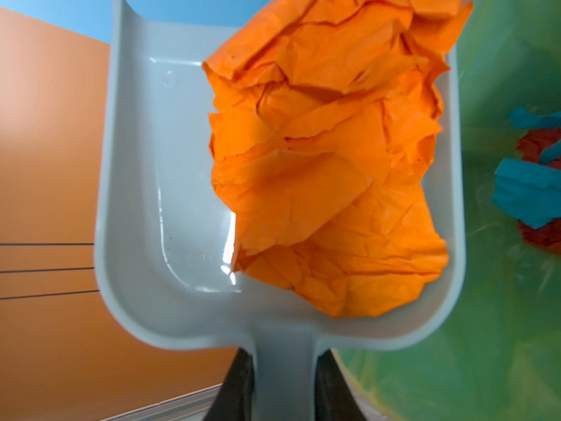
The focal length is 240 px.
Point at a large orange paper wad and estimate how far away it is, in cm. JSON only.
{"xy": [330, 106], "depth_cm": 8.3}
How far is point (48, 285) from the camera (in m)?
0.291
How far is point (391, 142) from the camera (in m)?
0.087
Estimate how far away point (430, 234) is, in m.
0.085
